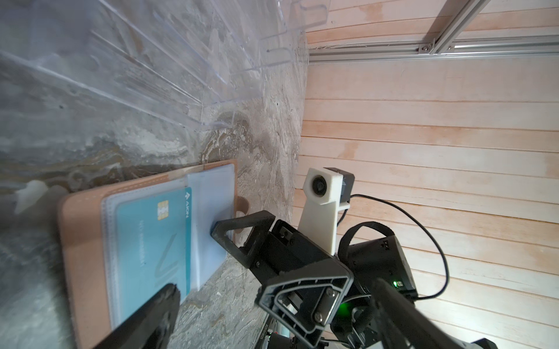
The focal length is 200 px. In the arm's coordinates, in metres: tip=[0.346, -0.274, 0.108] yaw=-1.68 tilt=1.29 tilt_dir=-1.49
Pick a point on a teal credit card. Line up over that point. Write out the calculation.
Teal credit card: at (154, 220)
Going straight down, the gripper lands at: (141, 257)
Gap right in the picture ≈ 0.012 m
Gap up in the picture ≈ 0.017 m
Picture right, in the arm's axes = (cos(yaw), sin(yaw)) = (cos(-1.68), sin(-1.68)) = (-0.109, -0.994)
Picture up, in the arm's axes = (-sin(yaw), cos(yaw)) = (0.994, -0.109)
Move = gap right × picture right + gap up × picture up = 0.012 × (-0.109, -0.994) + 0.017 × (0.994, -0.109) = (0.016, -0.014) m
Target = tip + move = (0.346, -0.274) + (0.016, -0.014) = (0.362, -0.288) m
Distance to move = √(0.016² + (-0.014)²) = 0.021 m
Lined up already (within 0.02 m)? 0.021 ≥ 0.02, so no
